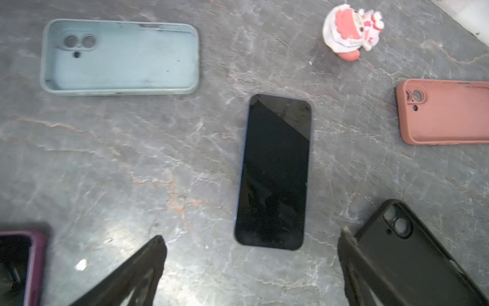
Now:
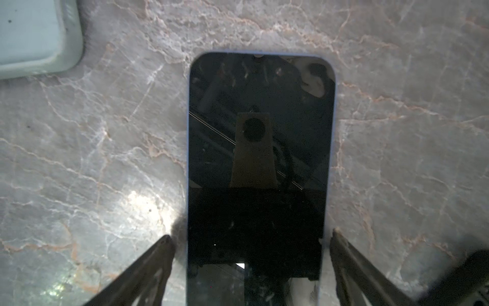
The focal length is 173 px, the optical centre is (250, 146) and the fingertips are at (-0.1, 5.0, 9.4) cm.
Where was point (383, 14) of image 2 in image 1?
[331, 87]
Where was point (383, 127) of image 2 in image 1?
[334, 135]
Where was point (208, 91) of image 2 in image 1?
[253, 110]
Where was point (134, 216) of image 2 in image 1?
[210, 168]
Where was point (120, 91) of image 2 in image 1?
[212, 106]
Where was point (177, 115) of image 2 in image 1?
[238, 120]
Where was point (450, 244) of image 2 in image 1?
[371, 197]
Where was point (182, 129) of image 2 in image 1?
[240, 126]
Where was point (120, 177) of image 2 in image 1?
[205, 147]
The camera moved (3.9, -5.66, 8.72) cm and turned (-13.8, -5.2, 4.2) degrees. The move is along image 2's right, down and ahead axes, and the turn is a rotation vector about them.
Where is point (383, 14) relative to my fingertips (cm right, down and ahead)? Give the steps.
In image 1: (331, 87)
Lens distortion: small
With the camera's turn undone = (331, 87) rotated by (13.8, 5.2, -4.2) degrees = (356, 22)
Parallax in x = 356 - 383 = -27 px
Pixels from centre = 356 - 250 = 106 px
Depth = (focal length × move right - pixels from centre × move ahead) / parallax = (173 × 3.9 - 106 × 8.72) / (-27) = (674.7 - 924.32) / (-27) = -249.62 / (-27) = 9.2 cm
Right of the camera ≈ 7.1 cm
Down from the camera ≈ -6.6 cm
From the fingertips = (right, down, depth) - fingertips = (7.1, -6.6, 9.2) - (-0.1, 5.0, 9.4) = (7.2, -11.6, -0.2) cm
Between the fingers? no
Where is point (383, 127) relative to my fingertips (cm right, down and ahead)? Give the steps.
In image 1: (334, 135)
Lens distortion: small
With the camera's turn undone = (334, 135) rotated by (13.8, 5.2, -4.2) degrees = (357, 82)
Parallax in y = 82 - 127 = -45 px
Pixels from centre = 82 - 146 = -64 px
Depth = (focal length × move down - pixels from centre × move ahead) / parallax = (173 × (-5.66) - (-64) × 8.72) / (-45) = (-979.18 - (-558.08)) / (-45) = -421.1 / (-45) = 9.4 cm
Right of the camera = (x - centre x) × depth / focal length = (383 - 250) × 9.4 / 173 = 7.2 cm
Down from the camera = (y - centre y) × depth / focal length = (127 - 146) × 9.4 / 173 = -1.0 cm
From the fingertips = (right, down, depth) - fingertips = (7.2, -1.0, 9.4) - (-0.1, 5.0, 9.4) = (7.3, -6.0, 0.0) cm
Between the fingers? no
